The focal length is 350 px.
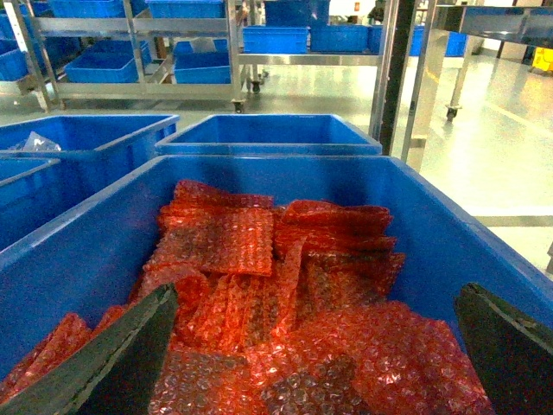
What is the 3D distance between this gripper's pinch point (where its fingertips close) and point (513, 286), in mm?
170

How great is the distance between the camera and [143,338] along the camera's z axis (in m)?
0.079

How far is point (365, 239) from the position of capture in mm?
417

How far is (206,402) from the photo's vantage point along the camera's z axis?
21.1 centimetres

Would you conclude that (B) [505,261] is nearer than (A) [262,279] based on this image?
Yes

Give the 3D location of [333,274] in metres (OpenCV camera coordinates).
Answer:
(0.060, 0.067, 0.394)

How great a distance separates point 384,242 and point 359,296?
0.290ft

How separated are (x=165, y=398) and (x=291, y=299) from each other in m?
0.130

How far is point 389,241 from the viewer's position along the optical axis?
416mm

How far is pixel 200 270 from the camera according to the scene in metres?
0.352

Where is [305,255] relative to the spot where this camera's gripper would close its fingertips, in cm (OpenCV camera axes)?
(1.9, 2.4, 30.2)

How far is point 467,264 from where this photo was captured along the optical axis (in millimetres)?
263

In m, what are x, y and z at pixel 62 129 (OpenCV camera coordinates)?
(-0.593, -0.234, 0.940)

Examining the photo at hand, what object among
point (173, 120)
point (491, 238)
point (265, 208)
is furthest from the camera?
point (173, 120)

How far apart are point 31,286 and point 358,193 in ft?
1.338

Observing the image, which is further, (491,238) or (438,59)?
(438,59)

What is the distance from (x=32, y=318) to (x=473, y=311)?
0.879ft

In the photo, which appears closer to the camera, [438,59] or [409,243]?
[409,243]

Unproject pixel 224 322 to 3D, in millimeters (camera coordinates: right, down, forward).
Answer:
(-47, 89, 285)

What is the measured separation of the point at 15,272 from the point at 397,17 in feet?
2.359

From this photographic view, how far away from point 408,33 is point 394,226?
457 millimetres

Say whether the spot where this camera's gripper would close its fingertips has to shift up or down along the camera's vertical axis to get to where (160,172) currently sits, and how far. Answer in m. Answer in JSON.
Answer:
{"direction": "up", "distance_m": 0.080}

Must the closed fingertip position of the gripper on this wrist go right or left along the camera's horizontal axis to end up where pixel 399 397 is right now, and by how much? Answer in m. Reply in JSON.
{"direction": "right", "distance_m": 0.062}

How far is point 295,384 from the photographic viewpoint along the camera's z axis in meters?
0.223

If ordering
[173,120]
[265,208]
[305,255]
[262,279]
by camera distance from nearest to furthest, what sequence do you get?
1. [262,279]
2. [305,255]
3. [265,208]
4. [173,120]

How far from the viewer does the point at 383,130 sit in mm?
774

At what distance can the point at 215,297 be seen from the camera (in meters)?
0.308
